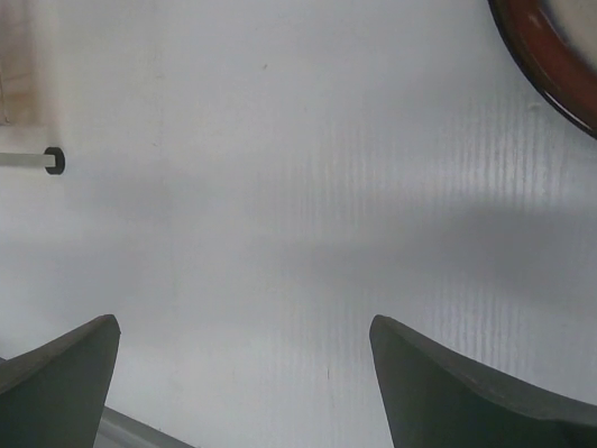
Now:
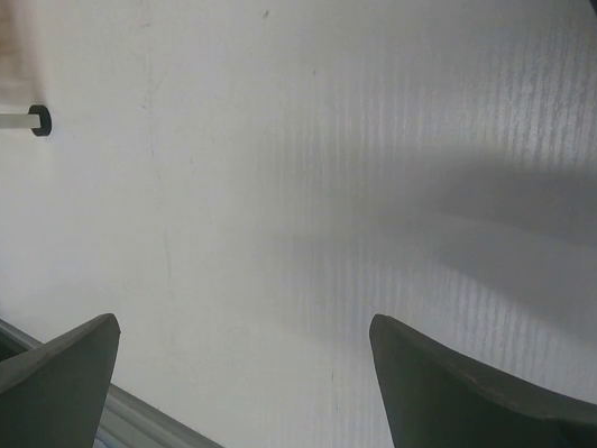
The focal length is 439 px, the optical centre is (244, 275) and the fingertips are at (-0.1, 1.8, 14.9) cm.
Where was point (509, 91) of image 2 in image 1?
[488, 146]
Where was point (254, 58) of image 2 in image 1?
[256, 103]
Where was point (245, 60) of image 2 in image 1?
[248, 104]
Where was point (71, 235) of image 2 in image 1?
[78, 264]
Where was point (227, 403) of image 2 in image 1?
[227, 414]
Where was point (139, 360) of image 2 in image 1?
[140, 381]
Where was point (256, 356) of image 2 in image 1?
[257, 366]
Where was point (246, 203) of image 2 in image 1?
[250, 226]
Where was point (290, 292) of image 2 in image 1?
[290, 305]
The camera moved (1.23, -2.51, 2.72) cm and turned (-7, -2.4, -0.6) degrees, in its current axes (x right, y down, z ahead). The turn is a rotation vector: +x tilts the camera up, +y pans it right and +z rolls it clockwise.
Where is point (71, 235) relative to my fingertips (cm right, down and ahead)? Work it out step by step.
Same point in image 1: (78, 264)
Lens distortion: small
With the camera's turn undone = (78, 264) rotated by (7, 2.4, 0.6) degrees = (97, 209)
Shift in x = 97 - 71 = 26 px
Pixels from centre = 97 - 244 = -147 px
Depth = (focal length * move right - pixels from centre * move ahead) / shift = (439 * 1.23 - (-147) * 2.72) / 26 = (539.97 - (-399.84)) / 26 = 939.81 / 26 = 36.1 cm
Right of the camera = (x - centre x) * depth / focal length = (71 - 244) * 36.1 / 439 = -14.2 cm
Down from the camera = (y - centre y) * depth / focal length = (235 - 275) * 36.1 / 439 = -3.3 cm
Offset = (right, down, depth) - fingertips = (-14.2, -3.3, 36.1) - (-0.1, 1.8, 14.9) = (-14.1, -5.1, 21.2) cm
Would the fingertips close on that exact spot? no
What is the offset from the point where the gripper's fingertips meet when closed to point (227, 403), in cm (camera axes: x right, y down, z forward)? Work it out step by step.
Same point in image 1: (227, 414)
Lens distortion: small
With the camera's turn undone = (227, 414) rotated by (7, 2.4, 0.6) degrees = (245, 357)
Shift in y = 357 - 403 = -46 px
Pixels from centre = 357 - 275 = 82 px
Depth = (focal length * move down - pixels from centre * move ahead) / shift = (439 * (-2.51) - 82 * 2.72) / (-46) = (-1101.89 - 223.04) / (-46) = -1324.93 / (-46) = 28.8 cm
Right of the camera = (x - centre x) * depth / focal length = (227 - 244) * 28.8 / 439 = -1.1 cm
Down from the camera = (y - centre y) * depth / focal length = (403 - 275) * 28.8 / 439 = 8.4 cm
Offset = (right, down, depth) - fingertips = (-1.1, 8.4, 28.8) - (-0.1, 1.8, 14.9) = (-1.0, 6.6, 13.9) cm
Would the fingertips close on that exact spot? no
